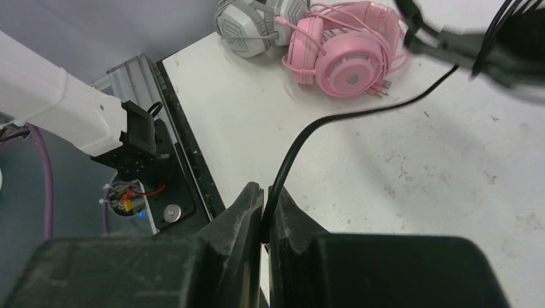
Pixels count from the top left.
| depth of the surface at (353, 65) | 39.3 centimetres |
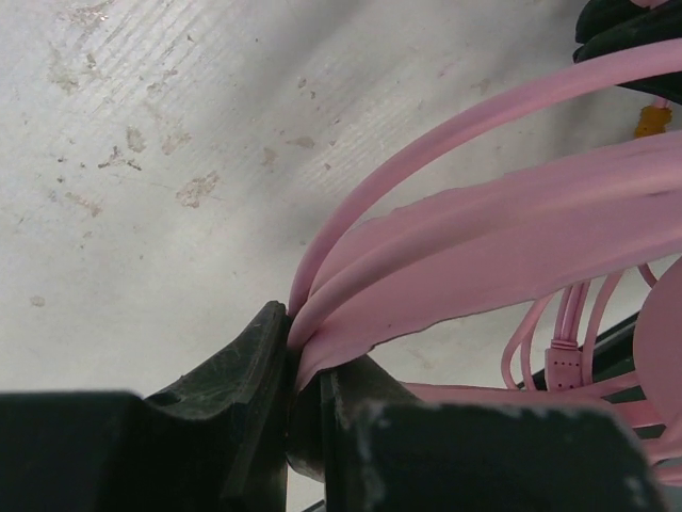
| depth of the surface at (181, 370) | 25.5 centimetres |
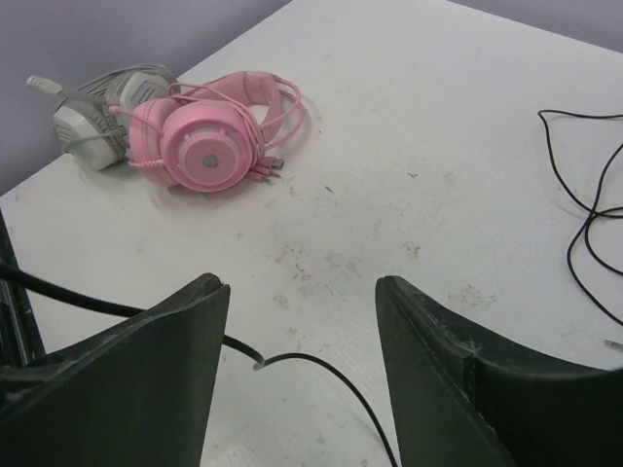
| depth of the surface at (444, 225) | 41.1 centimetres |
